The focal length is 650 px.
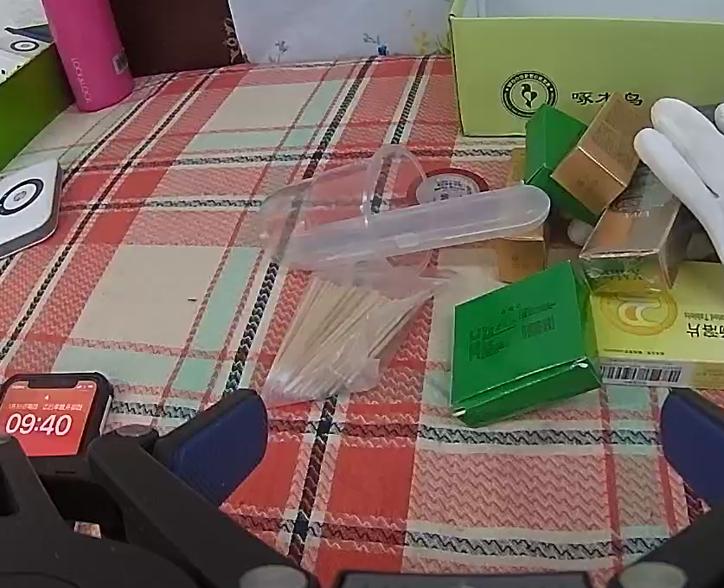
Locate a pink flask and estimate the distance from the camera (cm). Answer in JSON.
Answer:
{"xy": [77, 8], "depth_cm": 51.3}

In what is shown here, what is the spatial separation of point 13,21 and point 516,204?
638 millimetres

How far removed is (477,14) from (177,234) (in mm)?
278

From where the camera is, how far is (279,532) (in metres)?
0.243

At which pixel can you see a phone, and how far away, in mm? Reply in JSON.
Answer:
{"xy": [41, 418], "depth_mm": 295}

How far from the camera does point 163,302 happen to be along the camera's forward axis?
1.162 feet

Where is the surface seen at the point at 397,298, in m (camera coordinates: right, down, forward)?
(0.017, 0.002, 0.320)

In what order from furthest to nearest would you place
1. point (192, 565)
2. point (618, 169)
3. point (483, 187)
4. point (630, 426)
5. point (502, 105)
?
point (502, 105)
point (483, 187)
point (618, 169)
point (630, 426)
point (192, 565)

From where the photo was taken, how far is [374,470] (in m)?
0.258

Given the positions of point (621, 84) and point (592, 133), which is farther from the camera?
point (621, 84)

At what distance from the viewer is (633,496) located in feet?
0.738

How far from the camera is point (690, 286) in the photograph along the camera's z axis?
27.1 centimetres

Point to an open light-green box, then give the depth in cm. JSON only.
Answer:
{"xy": [653, 68], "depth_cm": 34.9}

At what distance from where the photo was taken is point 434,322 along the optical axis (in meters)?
0.315

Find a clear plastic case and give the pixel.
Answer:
(402, 216)

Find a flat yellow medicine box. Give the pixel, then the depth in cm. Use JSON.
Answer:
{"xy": [695, 335], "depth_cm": 25.3}

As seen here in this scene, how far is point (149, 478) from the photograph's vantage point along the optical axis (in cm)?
8.7

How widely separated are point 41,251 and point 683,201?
39.7 centimetres

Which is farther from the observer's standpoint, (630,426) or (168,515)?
(630,426)

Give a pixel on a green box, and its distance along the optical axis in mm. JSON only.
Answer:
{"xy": [522, 340], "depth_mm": 258}

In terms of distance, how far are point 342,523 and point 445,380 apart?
0.082m

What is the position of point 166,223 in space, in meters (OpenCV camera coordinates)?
(-0.129, -0.044, 0.406)

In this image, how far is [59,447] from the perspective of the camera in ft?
0.918
